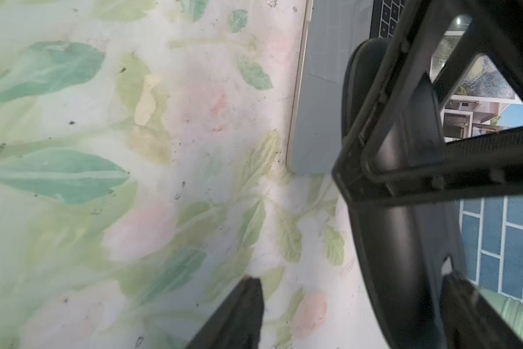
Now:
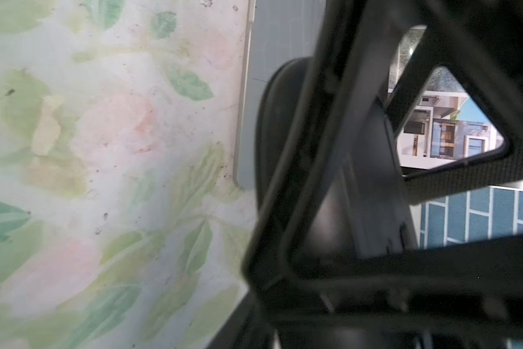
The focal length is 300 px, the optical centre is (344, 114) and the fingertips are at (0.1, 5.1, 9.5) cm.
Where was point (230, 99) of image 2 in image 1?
[286, 91]
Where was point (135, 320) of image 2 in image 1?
[200, 282]
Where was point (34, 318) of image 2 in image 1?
[125, 264]
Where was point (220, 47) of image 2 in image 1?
[281, 43]
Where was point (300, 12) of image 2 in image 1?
[348, 14]
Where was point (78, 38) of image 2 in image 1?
[173, 28]
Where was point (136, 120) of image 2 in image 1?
[211, 102]
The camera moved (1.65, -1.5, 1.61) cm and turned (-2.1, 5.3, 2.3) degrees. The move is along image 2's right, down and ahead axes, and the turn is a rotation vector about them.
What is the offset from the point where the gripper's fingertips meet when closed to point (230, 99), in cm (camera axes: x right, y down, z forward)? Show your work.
In image 1: (286, 91)
Lens distortion: small
Corrected for the turn = (286, 91) rotated by (2.1, -5.3, -2.3) degrees = (255, 82)
Parallax in x = 255 - 230 = 25 px
Pixels from centre = 255 - 344 = -89 px
Depth = (focal length * move right - pixels from centre * move ahead) / parallax = (300 * 1.65 - (-89) * 1.61) / 25 = (495 - (-143.29)) / 25 = 638.29 / 25 = 25.5 cm
Right of the camera = (x - centre x) * depth / focal length = (230 - 344) * 25.5 / 300 = -9.7 cm
Down from the camera = (y - centre y) * depth / focal length = (99 - 114) * 25.5 / 300 = -1.3 cm
From the fingertips = (right, down, depth) - fingertips = (-9.7, -1.3, 25.5) - (0.1, 5.1, 9.5) = (-9.8, -6.4, 16.0) cm
Would closing now pinch that exact spot? no
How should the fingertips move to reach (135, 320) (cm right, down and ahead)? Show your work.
In image 1: (200, 282)
Lens distortion: small
Corrected for the turn = (200, 282) rotated by (2.1, -5.3, -2.3) degrees = (175, 282)
Parallax in x = 175 - 135 = 40 px
Pixels from centre = 175 - 344 = -169 px
Depth = (focal length * move right - pixels from centre * move ahead) / parallax = (300 * 1.65 - (-169) * 1.61) / 40 = (495 - (-272.09)) / 40 = 767.09 / 40 = 19.2 cm
Right of the camera: about -13.5 cm
Down from the camera: about 12.3 cm
From the fingertips = (right, down, depth) - fingertips = (-13.5, 12.3, 19.2) - (0.1, 5.1, 9.5) = (-13.6, 7.2, 9.7) cm
Would closing now pinch that exact spot? no
